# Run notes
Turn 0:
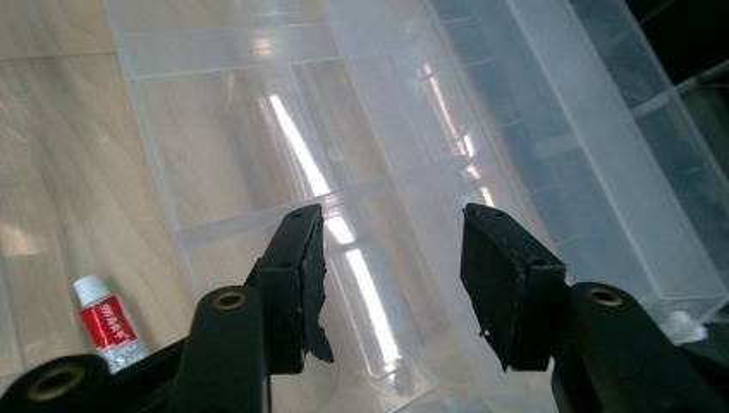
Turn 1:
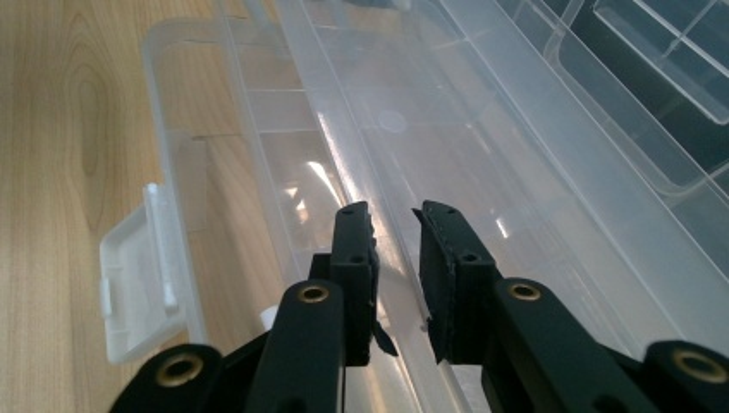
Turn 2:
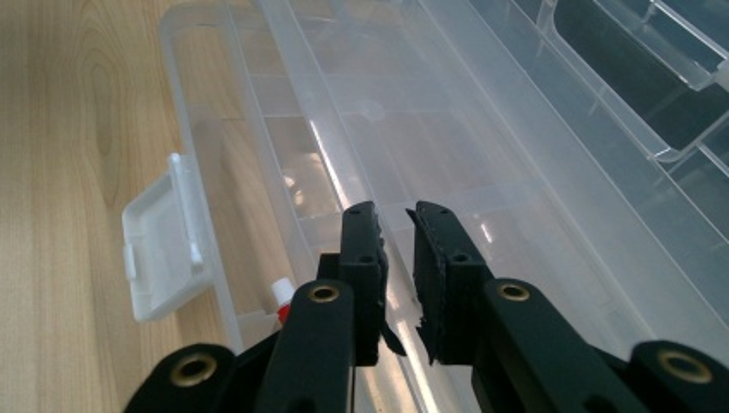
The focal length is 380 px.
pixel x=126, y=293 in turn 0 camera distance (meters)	0.244
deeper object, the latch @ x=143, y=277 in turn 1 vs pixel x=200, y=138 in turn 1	pixel x=200, y=138 in turn 1
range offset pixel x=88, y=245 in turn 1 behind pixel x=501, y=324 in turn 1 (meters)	0.178
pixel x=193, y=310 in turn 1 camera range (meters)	0.149
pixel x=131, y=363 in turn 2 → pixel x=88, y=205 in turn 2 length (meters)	0.115
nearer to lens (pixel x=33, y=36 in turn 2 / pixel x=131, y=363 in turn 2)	pixel x=131, y=363 in turn 2
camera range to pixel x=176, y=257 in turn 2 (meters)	0.180
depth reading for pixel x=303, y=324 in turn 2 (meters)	0.063
